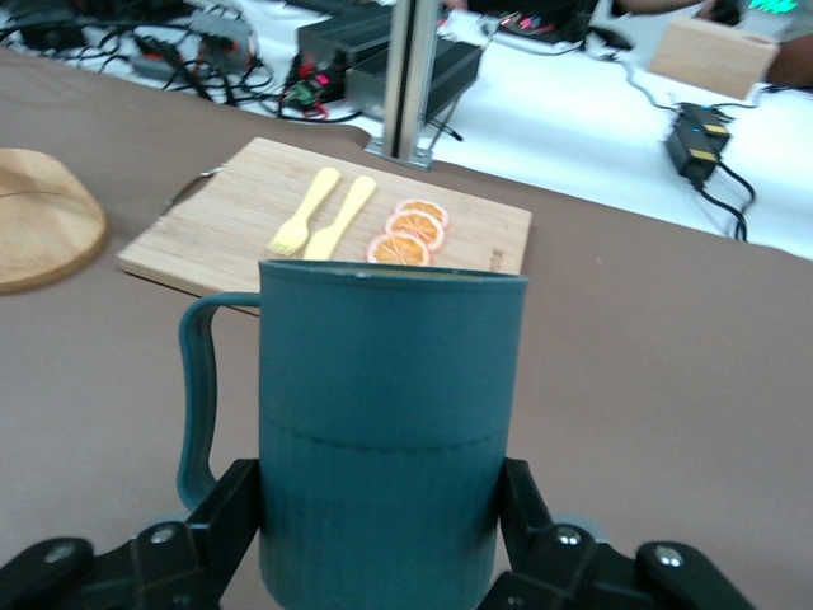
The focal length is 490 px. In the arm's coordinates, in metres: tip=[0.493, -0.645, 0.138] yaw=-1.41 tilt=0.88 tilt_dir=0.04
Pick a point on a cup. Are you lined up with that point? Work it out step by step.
Cup: at (388, 361)
Where the gripper would land if lowered straight down: (379, 496)
Error right in the picture ≈ -0.004 m
Error up in the picture ≈ 0.001 m
Picture right, in the arm's axes = (cos(yaw), sin(yaw)) = (cos(-1.41), sin(-1.41)) = (0.160, -0.987)
Picture up, in the arm's axes = (-sin(yaw), cos(yaw)) = (0.987, 0.160)
Move = error right × picture right + error up × picture up = -0.004 × (0.160, -0.987) + 0.001 × (0.987, 0.160) = (0.000, 0.004) m
New position = tip + move = (0.493, -0.645) + (0.000, 0.004) = (0.493, -0.641) m
Distance to move = √(0.000² + 0.004²) = 0.004 m
Lined up (within 0.02 m)? 0.004 < 0.02, so yes
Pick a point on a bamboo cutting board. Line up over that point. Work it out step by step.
Bamboo cutting board: at (205, 248)
Where the gripper would land if lowered straight down: (379, 496)
Error right in the picture ≈ -0.151 m
Error up in the picture ≈ 0.272 m
Picture right, in the arm's axes = (cos(yaw), sin(yaw)) = (cos(-1.41), sin(-1.41)) = (0.160, -0.987)
Picture up, in the arm's axes = (-sin(yaw), cos(yaw)) = (0.987, 0.160)
Move = error right × picture right + error up × picture up = -0.151 × (0.160, -0.987) + 0.272 × (0.987, 0.160) = (0.244, 0.193) m
New position = tip + move = (0.493, -0.645) + (0.244, 0.193) = (0.737, -0.452) m
Distance to move = √(0.244² + 0.193²) = 0.311 m
Lined up before the move (within 0.02 m)? 0.311 ≥ 0.02, so no
